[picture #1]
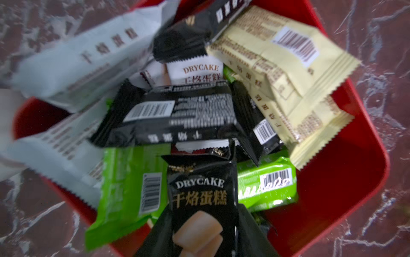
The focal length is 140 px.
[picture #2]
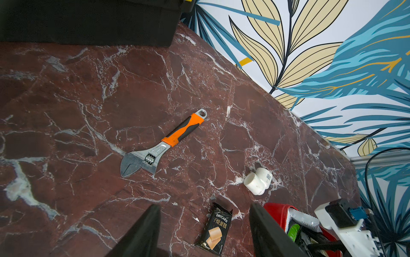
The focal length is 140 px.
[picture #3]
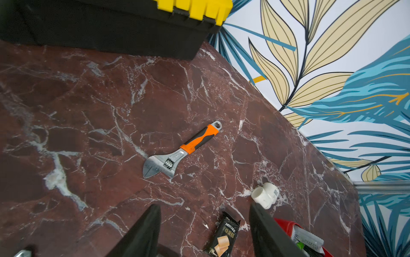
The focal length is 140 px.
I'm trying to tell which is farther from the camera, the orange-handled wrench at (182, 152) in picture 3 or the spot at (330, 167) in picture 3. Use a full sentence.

Looking at the orange-handled wrench at (182, 152) in picture 3 and the spot at (330, 167) in picture 3, the one further back is the spot at (330, 167) in picture 3.

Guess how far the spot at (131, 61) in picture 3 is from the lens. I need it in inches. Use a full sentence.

The spot at (131, 61) in picture 3 sits 12.0 in from the camera.

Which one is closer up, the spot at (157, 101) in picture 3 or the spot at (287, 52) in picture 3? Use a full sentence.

Of the spot at (157, 101) in picture 3 and the spot at (287, 52) in picture 3, the lower depth value goes to the spot at (157, 101) in picture 3.

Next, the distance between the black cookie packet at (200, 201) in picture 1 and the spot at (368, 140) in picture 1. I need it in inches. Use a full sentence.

The spot at (368, 140) in picture 1 lies at a distance from the black cookie packet at (200, 201) in picture 1 of about 5.0 in.

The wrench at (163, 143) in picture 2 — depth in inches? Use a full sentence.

Seen from the camera, the wrench at (163, 143) in picture 2 lies at a depth of 10.6 in.

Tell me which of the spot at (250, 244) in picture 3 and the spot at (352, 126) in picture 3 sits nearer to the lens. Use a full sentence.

Looking at the spot at (250, 244) in picture 3 and the spot at (352, 126) in picture 3, what sits nearer the lens is the spot at (250, 244) in picture 3.

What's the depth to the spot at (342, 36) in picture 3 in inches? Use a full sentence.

The spot at (342, 36) in picture 3 sits 13.2 in from the camera.

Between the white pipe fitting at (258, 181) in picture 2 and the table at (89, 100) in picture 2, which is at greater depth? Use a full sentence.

Of the white pipe fitting at (258, 181) in picture 2 and the table at (89, 100) in picture 2, the one sitting further away is the white pipe fitting.

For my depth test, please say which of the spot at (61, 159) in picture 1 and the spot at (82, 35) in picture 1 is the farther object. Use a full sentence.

Comparing how far the spot at (61, 159) in picture 1 and the spot at (82, 35) in picture 1 are from the camera, the farther is the spot at (61, 159) in picture 1.

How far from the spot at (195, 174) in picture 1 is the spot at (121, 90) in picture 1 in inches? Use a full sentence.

The spot at (195, 174) in picture 1 lies at a distance from the spot at (121, 90) in picture 1 of about 2.7 in.

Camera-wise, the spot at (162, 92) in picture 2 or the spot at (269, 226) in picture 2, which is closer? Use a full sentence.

Of the spot at (162, 92) in picture 2 and the spot at (269, 226) in picture 2, the one in front from the camera's view is the spot at (269, 226) in picture 2.

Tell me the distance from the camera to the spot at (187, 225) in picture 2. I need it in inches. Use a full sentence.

The spot at (187, 225) in picture 2 sits 10.0 in from the camera.

